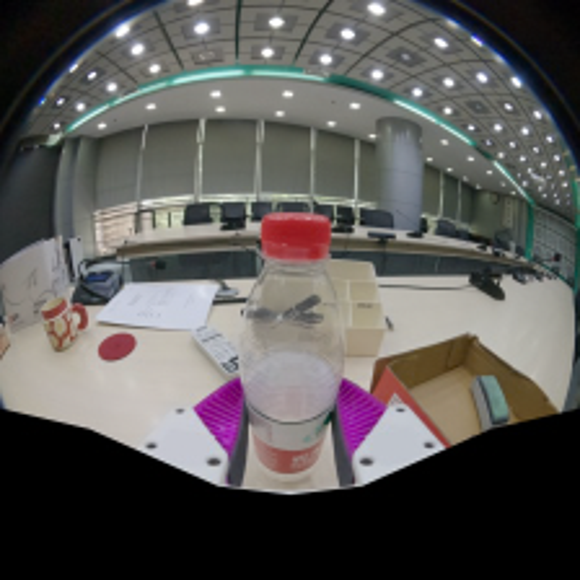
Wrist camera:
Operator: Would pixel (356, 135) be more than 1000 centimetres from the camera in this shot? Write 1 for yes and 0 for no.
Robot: 0
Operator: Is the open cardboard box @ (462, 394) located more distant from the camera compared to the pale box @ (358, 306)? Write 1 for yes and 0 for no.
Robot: 0
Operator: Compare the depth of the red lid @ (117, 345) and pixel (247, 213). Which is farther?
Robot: pixel (247, 213)
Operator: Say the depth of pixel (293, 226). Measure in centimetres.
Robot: approx. 8.3 centimetres
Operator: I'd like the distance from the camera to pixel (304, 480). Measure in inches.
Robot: approx. 6.3 inches
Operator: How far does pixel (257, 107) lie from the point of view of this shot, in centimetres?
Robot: approx. 322.5 centimetres
